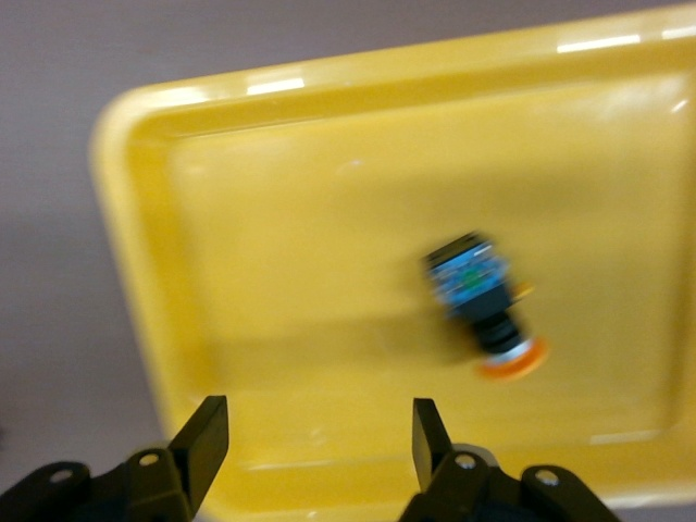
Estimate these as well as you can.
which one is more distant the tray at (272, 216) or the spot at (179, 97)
The tray at (272, 216).
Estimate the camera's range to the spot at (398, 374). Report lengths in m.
0.257 metres.
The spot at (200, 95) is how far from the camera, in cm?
19.6 centimetres.
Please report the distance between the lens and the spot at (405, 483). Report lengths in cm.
26.2 centimetres.
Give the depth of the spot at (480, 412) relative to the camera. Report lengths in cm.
26.2 centimetres.
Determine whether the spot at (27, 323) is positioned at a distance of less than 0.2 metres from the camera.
No.
